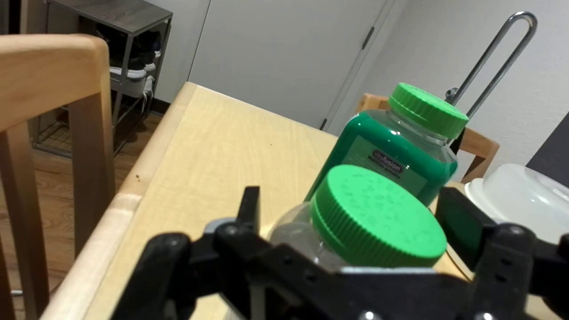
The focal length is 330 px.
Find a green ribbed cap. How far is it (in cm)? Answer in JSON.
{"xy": [374, 223], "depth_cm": 13.2}
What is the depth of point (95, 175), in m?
0.411
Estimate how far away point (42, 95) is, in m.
0.284
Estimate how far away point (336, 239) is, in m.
0.136
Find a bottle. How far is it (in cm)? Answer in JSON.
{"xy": [392, 140], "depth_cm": 24.1}
